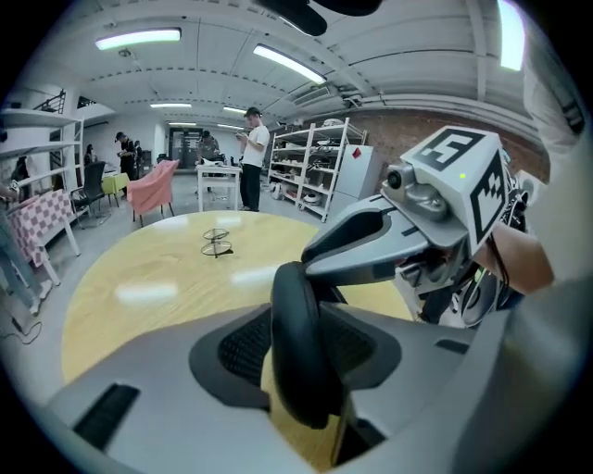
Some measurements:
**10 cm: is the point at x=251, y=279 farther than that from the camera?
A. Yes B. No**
A. Yes

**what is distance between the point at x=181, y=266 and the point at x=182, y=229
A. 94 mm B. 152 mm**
B. 152 mm

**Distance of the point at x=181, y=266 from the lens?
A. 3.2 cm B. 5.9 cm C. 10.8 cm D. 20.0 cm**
D. 20.0 cm

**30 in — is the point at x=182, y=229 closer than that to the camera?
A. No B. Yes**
B. Yes

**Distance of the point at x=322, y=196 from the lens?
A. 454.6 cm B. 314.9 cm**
B. 314.9 cm

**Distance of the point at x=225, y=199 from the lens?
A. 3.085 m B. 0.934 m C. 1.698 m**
A. 3.085 m

